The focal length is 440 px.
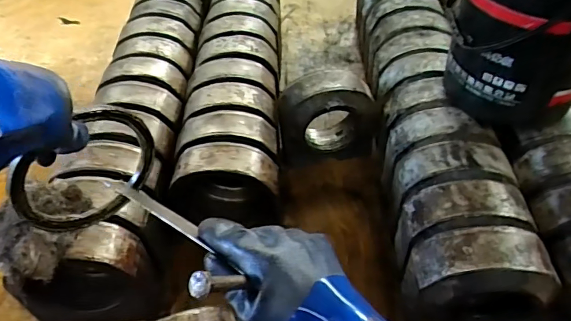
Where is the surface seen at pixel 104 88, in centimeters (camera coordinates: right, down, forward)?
(-45.9, -18.4, 112.1)

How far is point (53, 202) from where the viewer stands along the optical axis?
69.3cm

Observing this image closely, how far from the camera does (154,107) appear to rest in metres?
1.04

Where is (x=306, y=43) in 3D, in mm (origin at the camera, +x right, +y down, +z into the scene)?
(78, -433, 1638)

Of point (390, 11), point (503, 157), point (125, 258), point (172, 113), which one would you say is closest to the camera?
point (125, 258)

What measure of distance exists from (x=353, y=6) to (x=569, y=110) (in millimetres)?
1035

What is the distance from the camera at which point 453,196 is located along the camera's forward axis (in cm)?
79.6

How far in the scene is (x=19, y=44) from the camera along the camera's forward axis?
1.66m

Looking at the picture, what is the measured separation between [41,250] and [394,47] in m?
0.92

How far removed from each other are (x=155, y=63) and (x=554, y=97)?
90.5cm

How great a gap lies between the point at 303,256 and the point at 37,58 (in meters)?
1.64

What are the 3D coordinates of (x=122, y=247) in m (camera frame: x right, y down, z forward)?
(-0.293, 0.157, 0.795)

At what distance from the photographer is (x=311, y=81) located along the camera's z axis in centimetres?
103.7

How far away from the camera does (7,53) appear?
1609 millimetres

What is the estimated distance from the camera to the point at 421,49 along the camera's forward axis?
111.1 cm

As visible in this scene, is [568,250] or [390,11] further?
[390,11]

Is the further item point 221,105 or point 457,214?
point 221,105

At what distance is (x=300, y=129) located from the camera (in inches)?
41.86

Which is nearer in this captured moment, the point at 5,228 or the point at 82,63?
the point at 5,228

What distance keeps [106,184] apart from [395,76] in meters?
0.71

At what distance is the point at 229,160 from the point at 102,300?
0.40 meters

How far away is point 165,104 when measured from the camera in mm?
1071

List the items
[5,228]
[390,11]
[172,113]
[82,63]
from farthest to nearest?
[82,63]
[390,11]
[172,113]
[5,228]
